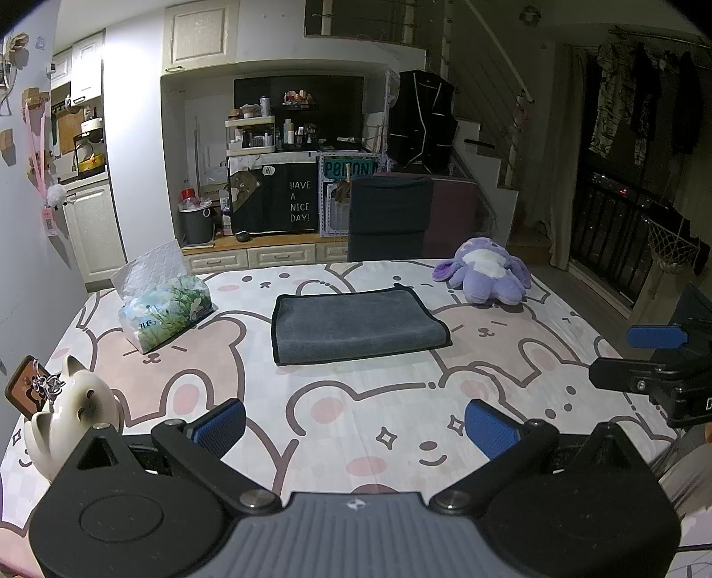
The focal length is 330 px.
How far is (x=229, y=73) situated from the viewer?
1664 millimetres

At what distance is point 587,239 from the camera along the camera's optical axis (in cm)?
252.0

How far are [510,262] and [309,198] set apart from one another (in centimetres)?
173.8

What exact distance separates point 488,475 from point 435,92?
232.9cm

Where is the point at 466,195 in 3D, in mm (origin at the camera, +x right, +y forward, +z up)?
(748, 2027, 868)

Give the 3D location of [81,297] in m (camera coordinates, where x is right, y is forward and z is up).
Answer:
(-1.066, 0.967, 0.106)

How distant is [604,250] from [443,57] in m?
2.133

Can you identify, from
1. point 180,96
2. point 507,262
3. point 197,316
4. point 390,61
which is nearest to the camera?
point 197,316

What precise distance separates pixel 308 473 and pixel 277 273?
1.691ft

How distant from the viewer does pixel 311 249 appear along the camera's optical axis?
228.3cm

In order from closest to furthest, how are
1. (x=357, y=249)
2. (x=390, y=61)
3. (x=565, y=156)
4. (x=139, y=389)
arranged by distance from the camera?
1. (x=139, y=389)
2. (x=357, y=249)
3. (x=390, y=61)
4. (x=565, y=156)

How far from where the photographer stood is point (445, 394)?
0.481 m

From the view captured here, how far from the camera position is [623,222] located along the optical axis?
2.076 metres

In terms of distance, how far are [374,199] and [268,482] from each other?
121.5 centimetres

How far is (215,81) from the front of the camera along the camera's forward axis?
1.785 m

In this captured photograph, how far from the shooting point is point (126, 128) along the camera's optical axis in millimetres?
1461

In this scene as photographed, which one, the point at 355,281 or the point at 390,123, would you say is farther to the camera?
the point at 390,123

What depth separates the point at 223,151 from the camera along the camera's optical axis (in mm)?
2149

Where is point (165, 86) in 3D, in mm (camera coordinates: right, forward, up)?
(-1215, 1450, 1528)

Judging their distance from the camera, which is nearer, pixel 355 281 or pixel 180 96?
pixel 355 281

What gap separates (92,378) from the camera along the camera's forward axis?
346 millimetres

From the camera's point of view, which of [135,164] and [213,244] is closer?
[135,164]

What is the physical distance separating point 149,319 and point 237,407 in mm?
477
